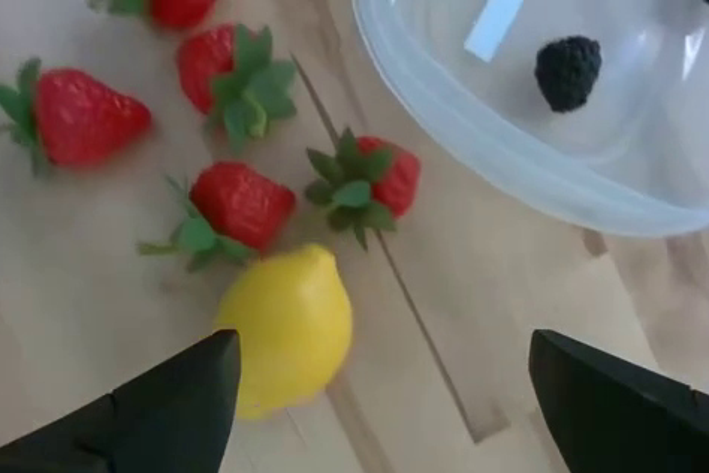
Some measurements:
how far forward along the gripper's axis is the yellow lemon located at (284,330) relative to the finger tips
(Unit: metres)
Approximately 0.037 metres.

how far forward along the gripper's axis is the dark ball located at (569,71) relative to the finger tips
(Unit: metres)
Approximately 0.097 metres.

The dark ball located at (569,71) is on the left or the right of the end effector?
Right.

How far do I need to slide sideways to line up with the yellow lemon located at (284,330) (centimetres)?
Left: 3.2 centimetres.

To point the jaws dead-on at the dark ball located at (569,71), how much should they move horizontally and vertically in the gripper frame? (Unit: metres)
Right: 0.068 metres and up: 0.061 metres.

